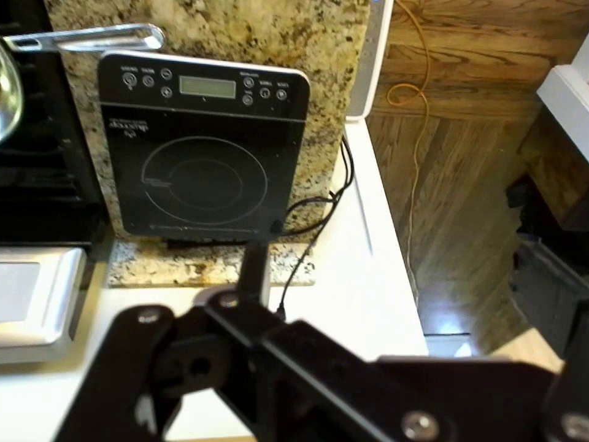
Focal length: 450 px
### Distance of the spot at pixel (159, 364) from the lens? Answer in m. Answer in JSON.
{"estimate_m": 0.098}

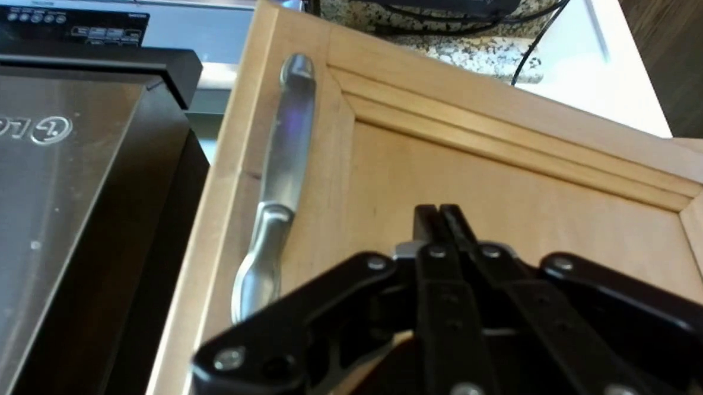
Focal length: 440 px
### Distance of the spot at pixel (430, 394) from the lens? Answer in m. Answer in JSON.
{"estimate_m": 0.070}

